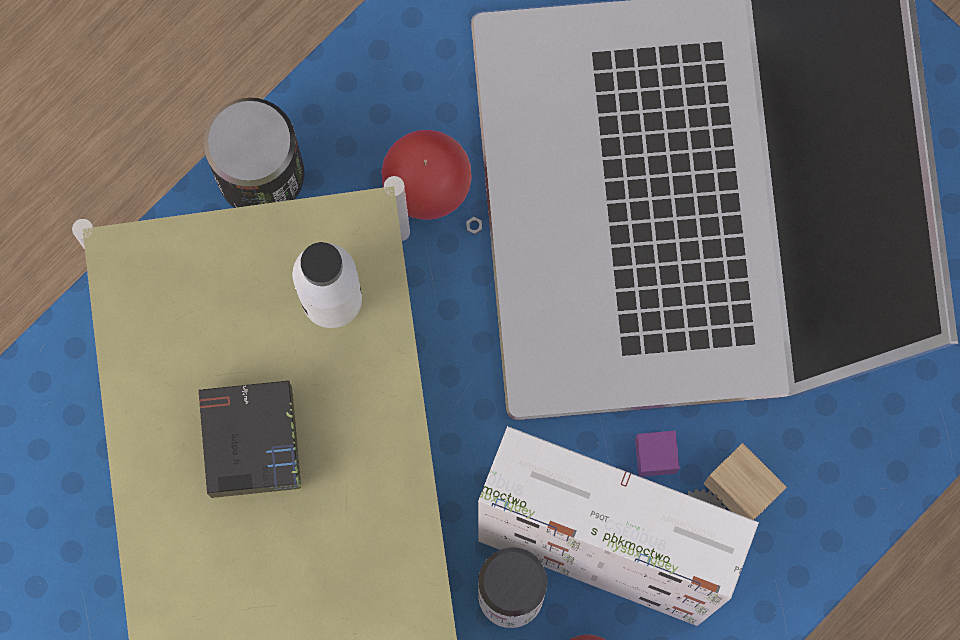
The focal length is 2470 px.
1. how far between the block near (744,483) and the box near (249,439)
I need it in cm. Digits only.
41
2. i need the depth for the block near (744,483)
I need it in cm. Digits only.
198
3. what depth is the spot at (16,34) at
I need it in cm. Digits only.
306
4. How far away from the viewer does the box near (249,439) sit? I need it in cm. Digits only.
186
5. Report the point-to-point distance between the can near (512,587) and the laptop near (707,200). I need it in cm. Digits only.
39
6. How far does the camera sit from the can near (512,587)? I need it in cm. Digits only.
189
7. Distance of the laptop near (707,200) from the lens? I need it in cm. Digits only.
207
